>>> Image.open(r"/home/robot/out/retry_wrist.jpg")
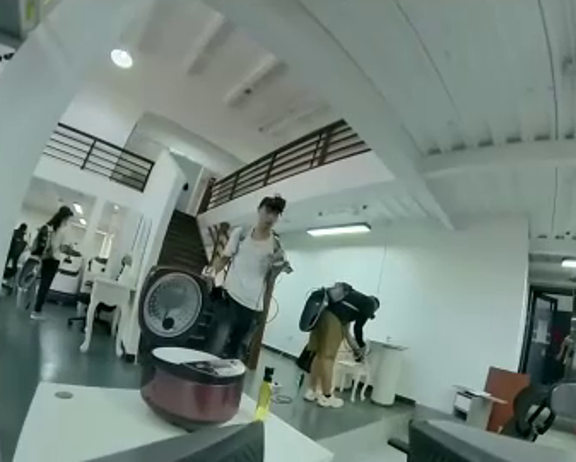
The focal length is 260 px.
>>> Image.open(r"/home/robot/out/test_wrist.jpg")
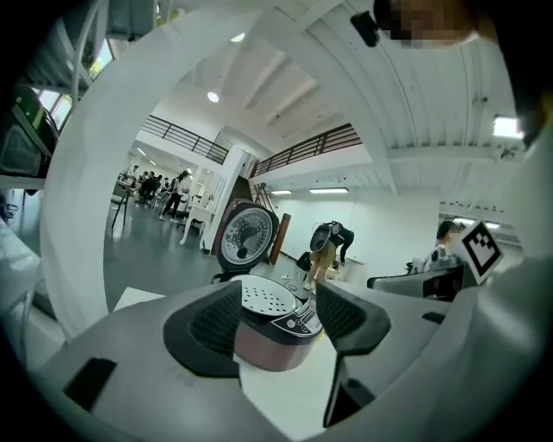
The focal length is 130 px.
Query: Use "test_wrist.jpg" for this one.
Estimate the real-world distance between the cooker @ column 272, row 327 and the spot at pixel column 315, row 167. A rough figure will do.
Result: A string stretched from the cooker @ column 272, row 327 to the spot at pixel column 315, row 167 would measure 3.1 m.
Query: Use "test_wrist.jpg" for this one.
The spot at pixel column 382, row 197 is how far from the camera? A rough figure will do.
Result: The camera sees the spot at pixel column 382, row 197 at a depth of 2.6 m.
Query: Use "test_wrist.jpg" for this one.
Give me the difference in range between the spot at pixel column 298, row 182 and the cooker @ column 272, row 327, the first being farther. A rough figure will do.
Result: The distance from the camera to the spot at pixel column 298, row 182 minus the distance to the cooker @ column 272, row 327 comes out to 3.8 m.
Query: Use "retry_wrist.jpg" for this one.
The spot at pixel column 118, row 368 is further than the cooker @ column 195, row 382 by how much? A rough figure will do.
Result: The distance from the camera to the spot at pixel column 118, row 368 exceeds that to the cooker @ column 195, row 382 by 1.5 m.
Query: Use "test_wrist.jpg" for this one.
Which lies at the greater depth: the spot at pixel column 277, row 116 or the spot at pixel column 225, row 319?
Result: Of the spot at pixel column 277, row 116 and the spot at pixel column 225, row 319, the camera is farther from the spot at pixel column 277, row 116.
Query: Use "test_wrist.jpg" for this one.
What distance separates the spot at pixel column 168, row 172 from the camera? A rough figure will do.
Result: The depth of the spot at pixel column 168, row 172 is 4.1 m.
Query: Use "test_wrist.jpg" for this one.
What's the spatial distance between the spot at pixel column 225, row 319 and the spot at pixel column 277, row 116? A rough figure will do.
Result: Straight-line distance, the spot at pixel column 225, row 319 to the spot at pixel column 277, row 116: 6.3 m.
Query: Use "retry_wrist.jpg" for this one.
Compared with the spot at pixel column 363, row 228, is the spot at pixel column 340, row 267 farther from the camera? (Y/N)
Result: Y
